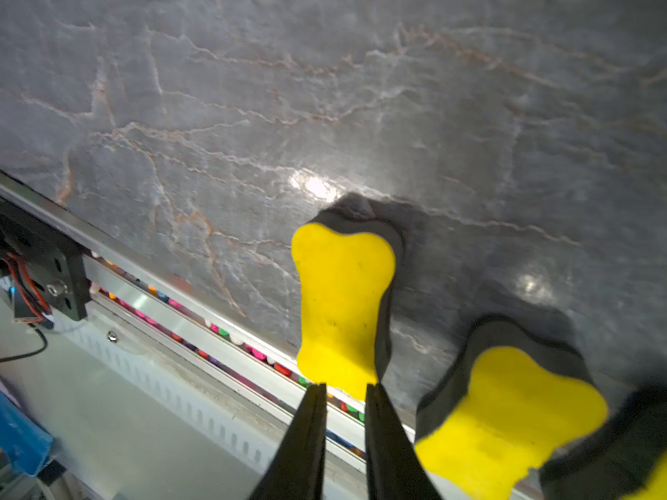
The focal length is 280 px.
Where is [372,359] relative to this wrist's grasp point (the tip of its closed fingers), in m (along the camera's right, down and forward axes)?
(0.011, -0.010, 0.009)

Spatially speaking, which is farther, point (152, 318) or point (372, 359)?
point (152, 318)

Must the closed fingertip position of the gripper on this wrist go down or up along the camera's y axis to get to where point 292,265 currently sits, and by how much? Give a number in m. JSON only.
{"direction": "up", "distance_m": 0.042}

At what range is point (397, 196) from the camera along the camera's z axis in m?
0.099

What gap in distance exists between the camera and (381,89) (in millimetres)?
88

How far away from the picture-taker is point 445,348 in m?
0.116

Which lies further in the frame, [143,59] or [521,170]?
[143,59]

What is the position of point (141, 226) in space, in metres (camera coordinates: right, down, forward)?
(-0.109, -0.013, 0.164)

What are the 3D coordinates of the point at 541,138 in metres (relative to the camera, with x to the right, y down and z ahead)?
(0.059, -0.030, 0.077)

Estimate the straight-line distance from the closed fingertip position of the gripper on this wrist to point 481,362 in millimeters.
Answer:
47

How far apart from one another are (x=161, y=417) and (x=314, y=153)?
0.275 metres

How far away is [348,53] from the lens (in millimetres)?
88

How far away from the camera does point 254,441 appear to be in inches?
8.20

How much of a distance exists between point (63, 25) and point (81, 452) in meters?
0.508

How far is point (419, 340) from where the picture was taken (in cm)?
11.9

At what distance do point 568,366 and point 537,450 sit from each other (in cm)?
3.1

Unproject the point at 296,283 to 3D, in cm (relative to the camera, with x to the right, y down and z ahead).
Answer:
(-1.7, 1.4, 13.4)

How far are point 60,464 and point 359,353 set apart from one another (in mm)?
657

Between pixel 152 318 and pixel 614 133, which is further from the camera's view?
pixel 152 318

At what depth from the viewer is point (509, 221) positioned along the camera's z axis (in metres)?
0.088

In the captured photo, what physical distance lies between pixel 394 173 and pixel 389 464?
78 millimetres

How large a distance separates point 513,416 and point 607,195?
70 mm

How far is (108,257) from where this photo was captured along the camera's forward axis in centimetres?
19.4

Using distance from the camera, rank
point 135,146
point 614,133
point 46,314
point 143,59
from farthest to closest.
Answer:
point 46,314, point 135,146, point 143,59, point 614,133

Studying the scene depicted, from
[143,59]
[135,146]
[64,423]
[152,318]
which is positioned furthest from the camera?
[64,423]

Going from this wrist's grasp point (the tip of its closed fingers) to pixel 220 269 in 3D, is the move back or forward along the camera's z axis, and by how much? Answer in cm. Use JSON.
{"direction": "forward", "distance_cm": 5.5}

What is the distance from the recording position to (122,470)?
0.371 m
